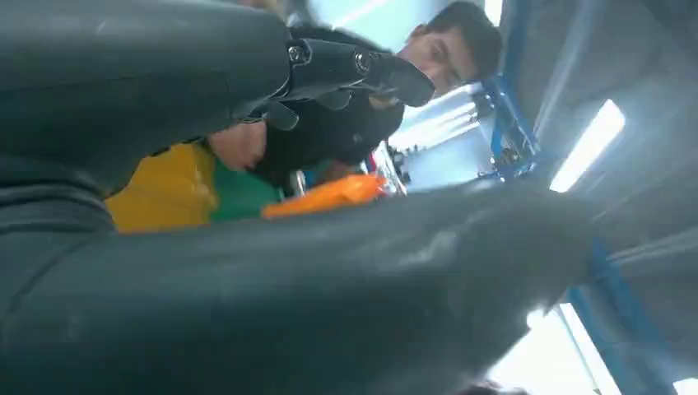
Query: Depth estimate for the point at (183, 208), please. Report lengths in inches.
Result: 22.0
